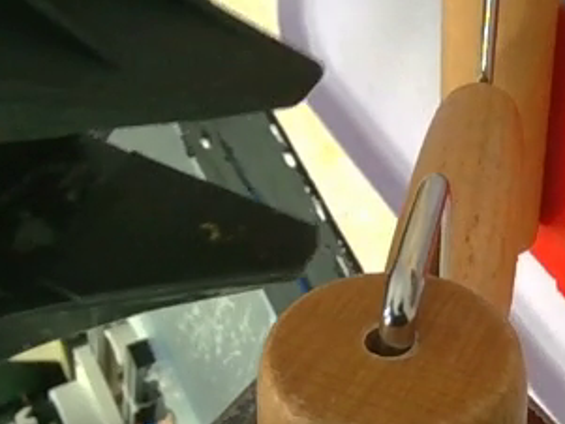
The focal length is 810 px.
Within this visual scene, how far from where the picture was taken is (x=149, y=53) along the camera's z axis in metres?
0.163

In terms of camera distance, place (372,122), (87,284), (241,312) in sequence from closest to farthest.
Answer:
(87,284), (372,122), (241,312)

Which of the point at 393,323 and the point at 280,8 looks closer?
the point at 393,323

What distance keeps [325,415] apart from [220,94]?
0.296ft

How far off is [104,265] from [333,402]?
0.138 m

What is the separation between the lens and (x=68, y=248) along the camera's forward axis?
0.215m

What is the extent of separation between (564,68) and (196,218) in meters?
0.111

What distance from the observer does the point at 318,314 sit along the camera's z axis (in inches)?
3.76

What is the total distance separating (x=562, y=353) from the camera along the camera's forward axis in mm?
267

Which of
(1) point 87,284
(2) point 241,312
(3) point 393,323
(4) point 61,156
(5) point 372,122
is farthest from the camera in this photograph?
(2) point 241,312

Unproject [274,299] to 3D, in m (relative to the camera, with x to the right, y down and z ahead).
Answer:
(-0.003, 0.054, 0.504)

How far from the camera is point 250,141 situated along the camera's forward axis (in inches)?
18.33

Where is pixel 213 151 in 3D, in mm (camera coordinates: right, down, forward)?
(-40, -37, 514)

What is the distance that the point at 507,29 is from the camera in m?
0.203

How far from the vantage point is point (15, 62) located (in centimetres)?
16.0

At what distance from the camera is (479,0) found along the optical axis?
20.1 centimetres

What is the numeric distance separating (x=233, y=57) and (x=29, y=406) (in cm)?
112.4

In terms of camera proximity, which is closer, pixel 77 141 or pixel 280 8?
pixel 77 141

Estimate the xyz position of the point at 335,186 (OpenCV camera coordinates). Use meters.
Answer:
(0.027, -0.012, 0.394)

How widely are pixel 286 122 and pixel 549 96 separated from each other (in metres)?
0.205

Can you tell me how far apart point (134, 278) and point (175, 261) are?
1.1cm

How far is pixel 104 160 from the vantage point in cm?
23.3
